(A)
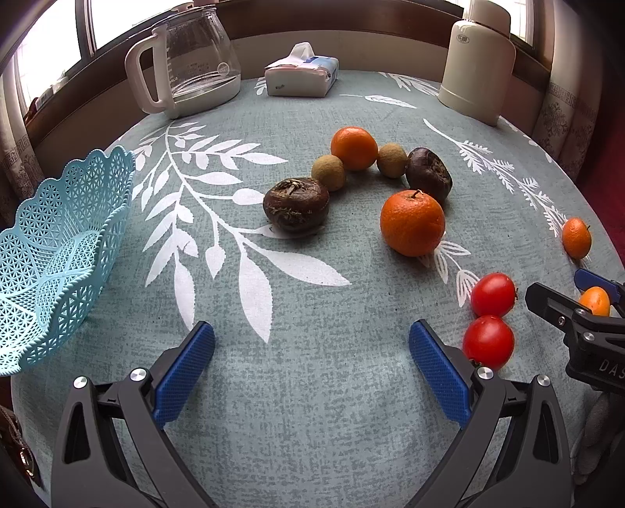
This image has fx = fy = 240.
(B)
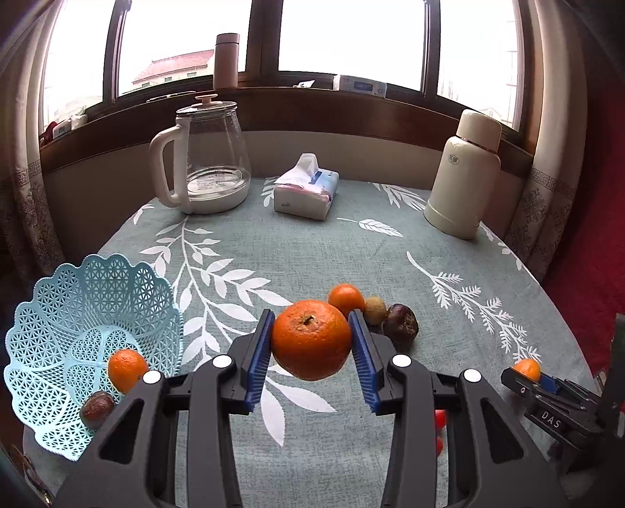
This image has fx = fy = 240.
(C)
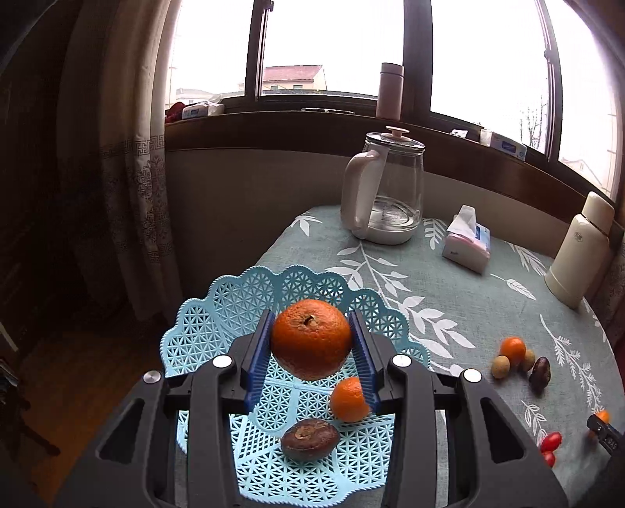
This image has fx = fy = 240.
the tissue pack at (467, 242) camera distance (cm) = 36.4
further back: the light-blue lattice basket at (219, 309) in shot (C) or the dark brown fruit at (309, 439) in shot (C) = light-blue lattice basket
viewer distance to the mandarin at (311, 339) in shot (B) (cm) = 9.7
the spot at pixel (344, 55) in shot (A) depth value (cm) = 42.0
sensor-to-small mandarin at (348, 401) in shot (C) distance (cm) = 15.6
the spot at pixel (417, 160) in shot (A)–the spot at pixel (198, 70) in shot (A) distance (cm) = 36.8
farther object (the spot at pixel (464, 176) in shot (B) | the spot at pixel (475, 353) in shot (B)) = spot at pixel (464, 176) in shot (B)
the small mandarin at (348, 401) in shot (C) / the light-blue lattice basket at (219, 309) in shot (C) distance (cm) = 13.8
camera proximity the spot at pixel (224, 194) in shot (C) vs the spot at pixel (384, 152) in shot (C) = spot at pixel (384, 152) in shot (C)
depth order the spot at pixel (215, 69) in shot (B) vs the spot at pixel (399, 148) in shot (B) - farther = spot at pixel (399, 148) in shot (B)
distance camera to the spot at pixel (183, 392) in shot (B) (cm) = 6.4
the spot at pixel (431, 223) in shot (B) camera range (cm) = 44.2
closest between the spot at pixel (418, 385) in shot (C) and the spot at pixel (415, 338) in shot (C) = spot at pixel (418, 385) in shot (C)
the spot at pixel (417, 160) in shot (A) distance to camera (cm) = 14.9
